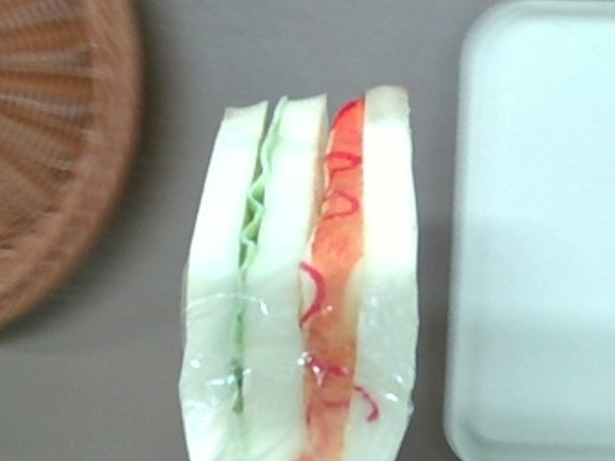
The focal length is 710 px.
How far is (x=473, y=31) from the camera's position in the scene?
0.383 metres

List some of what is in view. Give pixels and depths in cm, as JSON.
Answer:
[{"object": "sandwich", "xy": [302, 429], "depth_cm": 13.1}]

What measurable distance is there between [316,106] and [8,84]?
279 mm

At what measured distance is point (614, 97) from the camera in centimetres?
37.6

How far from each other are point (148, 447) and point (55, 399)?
64mm

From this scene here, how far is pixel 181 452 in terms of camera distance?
434 millimetres

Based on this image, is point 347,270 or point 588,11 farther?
point 588,11

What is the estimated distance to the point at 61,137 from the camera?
1.321ft

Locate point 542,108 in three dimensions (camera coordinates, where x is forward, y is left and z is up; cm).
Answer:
(38.2, -12.8, 6.6)

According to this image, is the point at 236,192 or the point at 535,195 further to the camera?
the point at 535,195

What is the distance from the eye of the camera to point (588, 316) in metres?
0.391

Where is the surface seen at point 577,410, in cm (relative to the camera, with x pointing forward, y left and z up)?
(39.7, -15.7, -10.5)

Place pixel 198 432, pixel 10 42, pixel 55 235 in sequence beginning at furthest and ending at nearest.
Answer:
pixel 10 42 → pixel 55 235 → pixel 198 432

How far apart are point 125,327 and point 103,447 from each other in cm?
8.0

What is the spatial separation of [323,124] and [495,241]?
0.237m

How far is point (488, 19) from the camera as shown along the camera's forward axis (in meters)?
0.380

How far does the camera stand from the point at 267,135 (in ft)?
0.586

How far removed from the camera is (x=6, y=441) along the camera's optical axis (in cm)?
44.8
